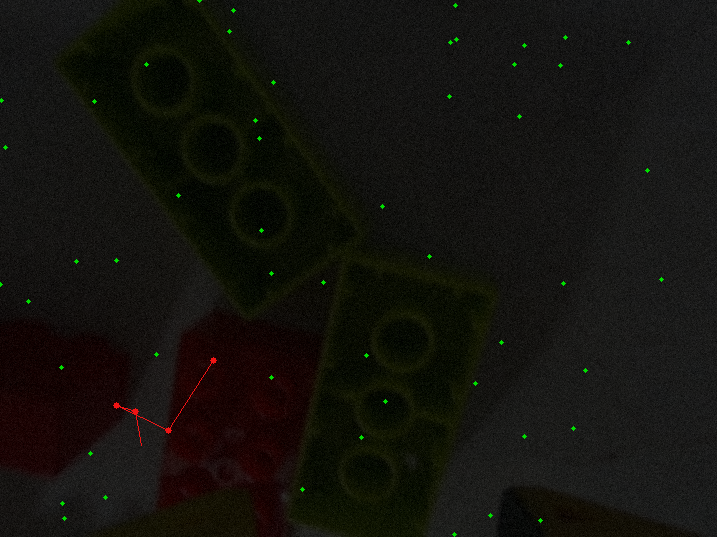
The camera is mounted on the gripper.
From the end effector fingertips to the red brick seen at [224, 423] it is 2 inches.
